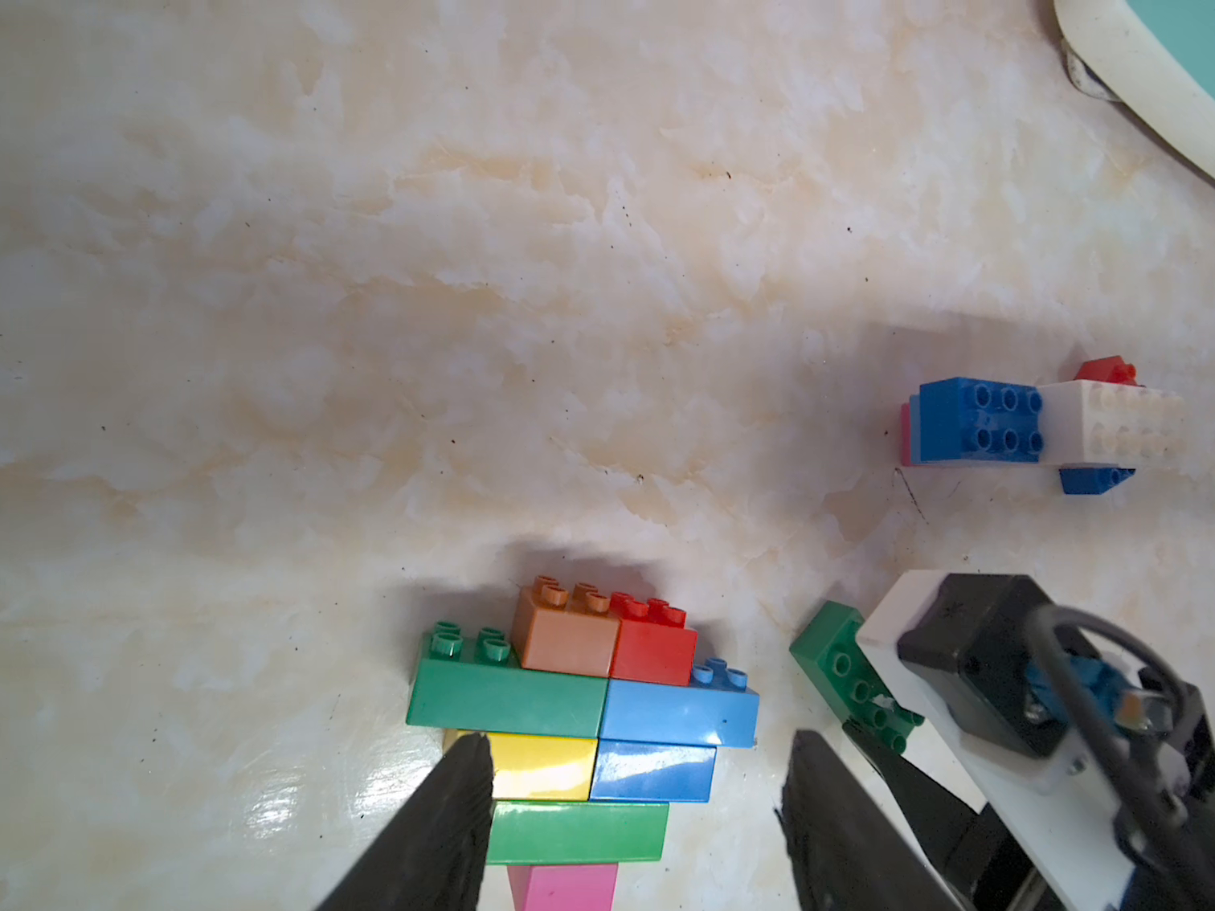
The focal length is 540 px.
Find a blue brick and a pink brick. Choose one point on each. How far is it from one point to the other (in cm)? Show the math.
Blue brick: at (640, 771), depth ~ 18.7 cm
Pink brick: at (559, 895), depth ~ 17.6 cm
Gap across the image ~ 4.1 cm
Depth gap = 18.7 - 17.6 = 1.1 cm
Straight-line distance = sqrt(gap across the image**2 + depth gap**2) = sqrt(4.1**2 + 1.1**2) = 4.2 cm
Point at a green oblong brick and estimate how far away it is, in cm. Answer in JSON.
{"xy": [543, 831], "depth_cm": 17.4}
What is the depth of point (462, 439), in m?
0.201
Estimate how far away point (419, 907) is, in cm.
6.8
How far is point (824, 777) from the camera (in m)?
0.081
